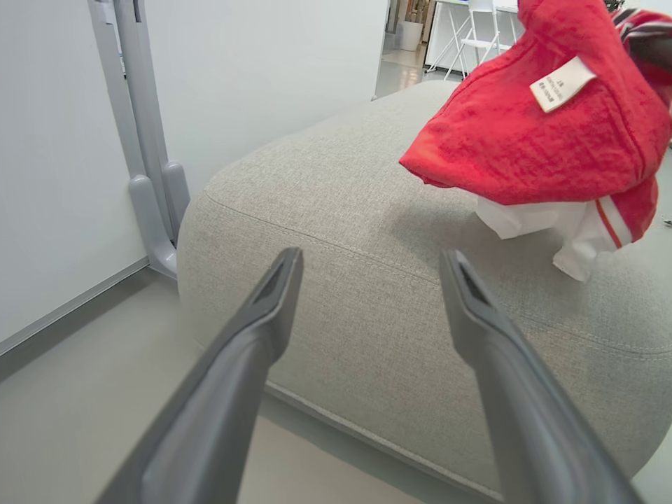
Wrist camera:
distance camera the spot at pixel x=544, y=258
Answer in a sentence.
The spot at pixel x=544, y=258 is at a depth of 0.322 m.
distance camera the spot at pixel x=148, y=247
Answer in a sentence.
The spot at pixel x=148, y=247 is at a depth of 0.656 m.
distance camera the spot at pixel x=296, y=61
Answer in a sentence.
The spot at pixel x=296, y=61 is at a depth of 0.848 m.
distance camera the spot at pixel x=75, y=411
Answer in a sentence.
The spot at pixel x=75, y=411 is at a depth of 0.464 m.
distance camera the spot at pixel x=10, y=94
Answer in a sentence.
The spot at pixel x=10, y=94 is at a depth of 0.413 m.
